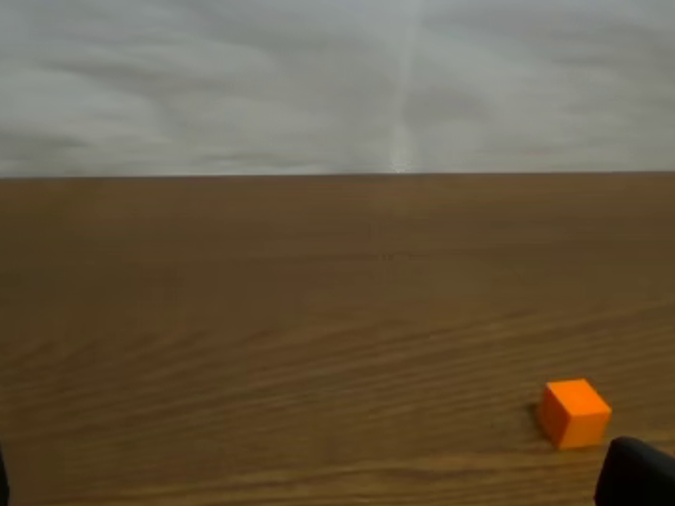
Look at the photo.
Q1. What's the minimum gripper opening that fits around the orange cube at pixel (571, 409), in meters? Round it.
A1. Approximately 0.04 m.

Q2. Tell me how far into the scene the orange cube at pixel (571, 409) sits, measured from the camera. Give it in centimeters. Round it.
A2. I'd say 34 cm.

